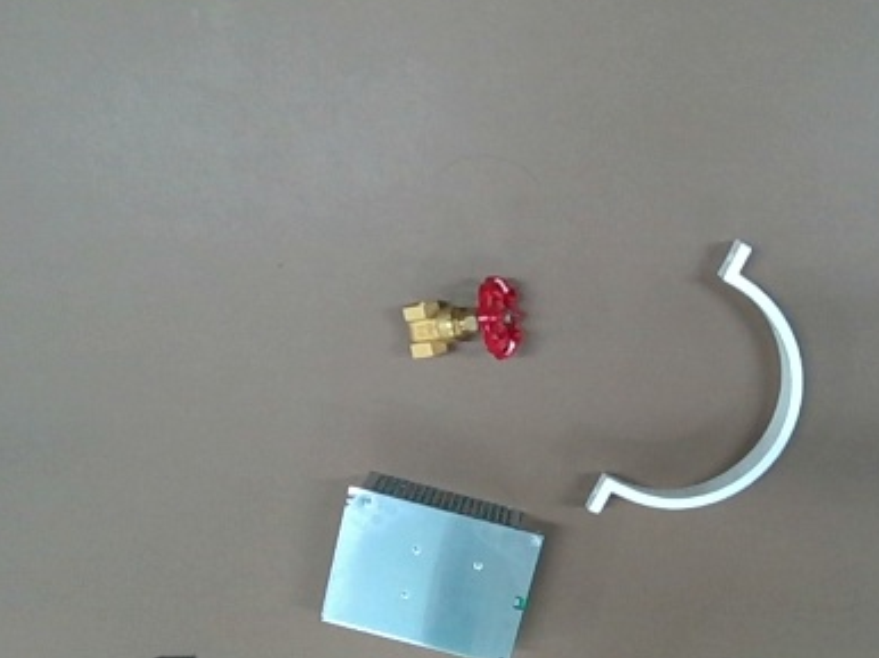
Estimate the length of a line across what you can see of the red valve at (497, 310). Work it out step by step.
Physical size ~ 5.1 cm
Opposite edges: (495, 276), (501, 358)
Size in the image = sqrt((501 - 495)**2 + (358 - 276)**2) = 82 px
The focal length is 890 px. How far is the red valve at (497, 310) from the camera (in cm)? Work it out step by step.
Depth = focal length * physical size / size in the image = 890 * 5.1 / 82 = 55.4 cm
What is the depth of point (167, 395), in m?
0.603
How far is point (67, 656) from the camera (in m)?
0.643
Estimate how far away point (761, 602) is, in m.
0.613
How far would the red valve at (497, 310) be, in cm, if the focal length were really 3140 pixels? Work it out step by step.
Depth = focal length * physical size / size in the image = 3140 * 5.1 / 82 = 195.3 cm
